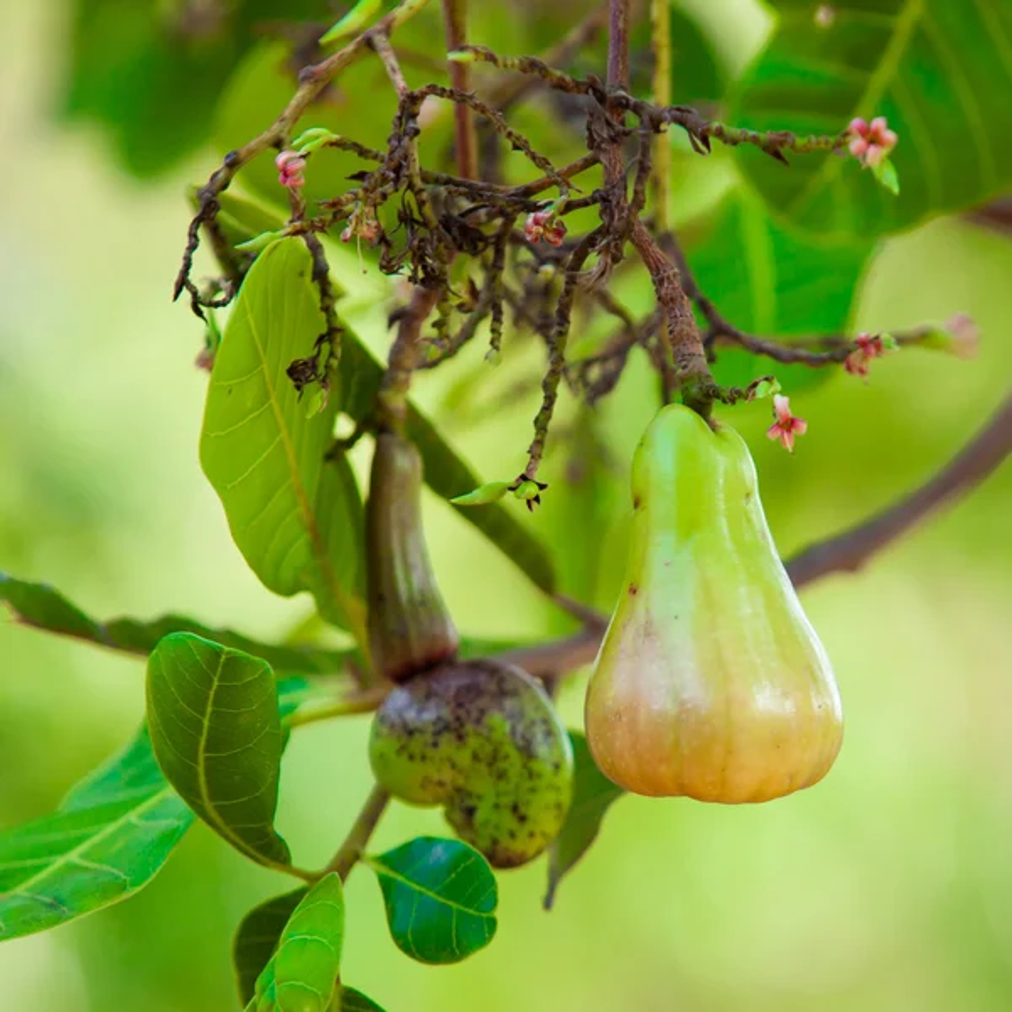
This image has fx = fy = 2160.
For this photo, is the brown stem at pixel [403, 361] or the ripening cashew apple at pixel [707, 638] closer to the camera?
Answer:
the ripening cashew apple
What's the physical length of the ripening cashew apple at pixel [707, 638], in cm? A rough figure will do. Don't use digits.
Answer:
six centimetres
